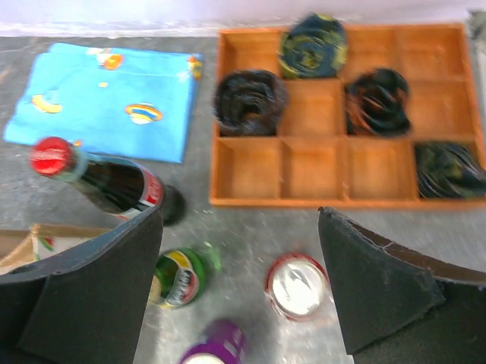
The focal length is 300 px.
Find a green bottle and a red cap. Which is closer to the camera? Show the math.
Green bottle: at (179, 269), depth ≈ 28.5 cm
Red cap: at (51, 153), depth ≈ 19.3 cm
Compare the depths: 19.3 < 28.5
Answer: red cap
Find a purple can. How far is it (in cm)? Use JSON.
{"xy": [222, 345], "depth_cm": 29.7}
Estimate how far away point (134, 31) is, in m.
0.489
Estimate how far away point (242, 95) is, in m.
0.414
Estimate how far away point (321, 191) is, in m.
0.415
